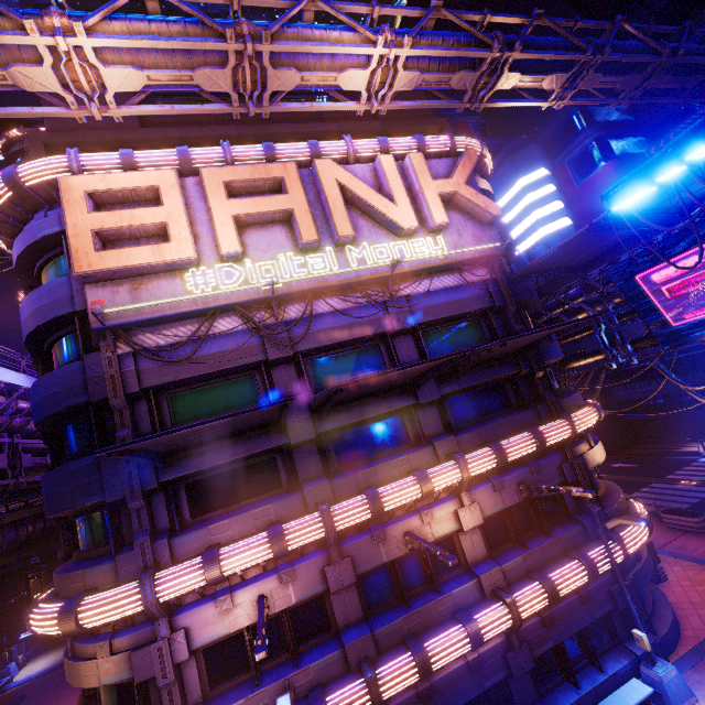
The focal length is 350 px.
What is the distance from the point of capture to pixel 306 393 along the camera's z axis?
1305 centimetres

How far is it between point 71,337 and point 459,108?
60.5 feet

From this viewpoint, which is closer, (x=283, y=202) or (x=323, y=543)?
(x=323, y=543)

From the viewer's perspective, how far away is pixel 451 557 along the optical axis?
9180mm

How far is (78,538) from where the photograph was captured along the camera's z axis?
38.4 ft

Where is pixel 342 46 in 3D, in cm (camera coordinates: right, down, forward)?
(-35, -1029, 1187)

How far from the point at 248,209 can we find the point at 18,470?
19842 mm

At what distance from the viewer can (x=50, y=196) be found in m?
12.3

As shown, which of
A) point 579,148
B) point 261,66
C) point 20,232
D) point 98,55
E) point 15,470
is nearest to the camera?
point 98,55

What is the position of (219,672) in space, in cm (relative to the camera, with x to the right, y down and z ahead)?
(-394, 950, 1047)

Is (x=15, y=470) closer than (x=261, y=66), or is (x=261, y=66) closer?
(x=261, y=66)

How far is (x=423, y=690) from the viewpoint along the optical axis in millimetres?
10898

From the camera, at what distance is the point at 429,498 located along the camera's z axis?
12.8 metres

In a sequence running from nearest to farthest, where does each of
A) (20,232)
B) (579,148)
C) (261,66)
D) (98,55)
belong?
(98,55), (261,66), (20,232), (579,148)

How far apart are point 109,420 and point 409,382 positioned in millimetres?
10091

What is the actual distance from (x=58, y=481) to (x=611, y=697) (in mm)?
18969

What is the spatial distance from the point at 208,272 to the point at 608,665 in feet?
65.4

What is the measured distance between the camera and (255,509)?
1119cm

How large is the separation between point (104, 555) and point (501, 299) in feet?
56.0

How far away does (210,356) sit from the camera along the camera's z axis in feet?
39.7

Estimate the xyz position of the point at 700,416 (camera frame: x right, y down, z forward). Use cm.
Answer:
(3429, 636, 3478)

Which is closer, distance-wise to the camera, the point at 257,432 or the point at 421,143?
the point at 257,432

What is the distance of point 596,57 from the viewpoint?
15469 millimetres
